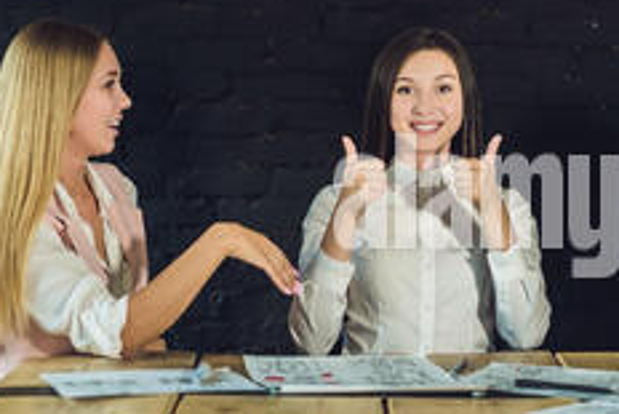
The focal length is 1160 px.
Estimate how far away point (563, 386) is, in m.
1.915
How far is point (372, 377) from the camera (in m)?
1.965
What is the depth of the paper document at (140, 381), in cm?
186.6
